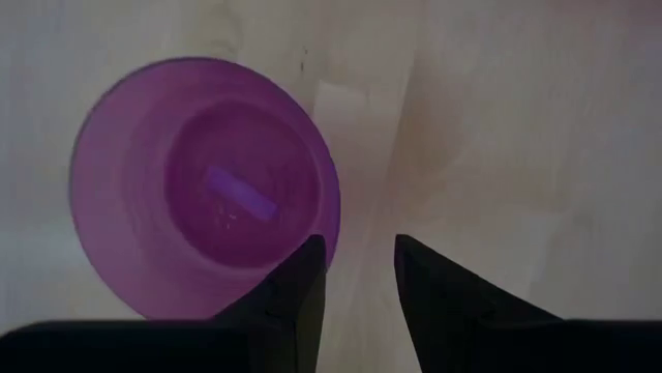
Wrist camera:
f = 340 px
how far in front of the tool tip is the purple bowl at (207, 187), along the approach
About 7.6 cm.
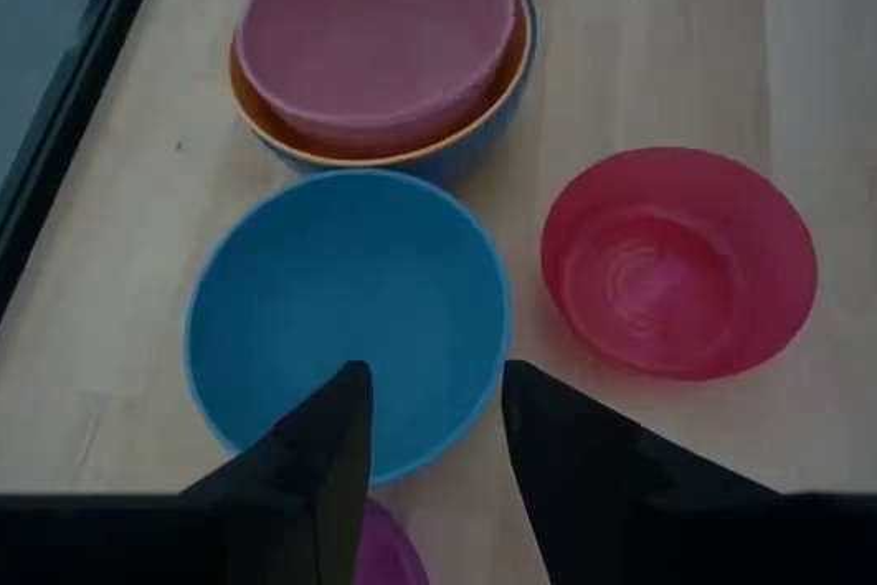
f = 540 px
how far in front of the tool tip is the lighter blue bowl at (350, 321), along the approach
About 18.9 cm.
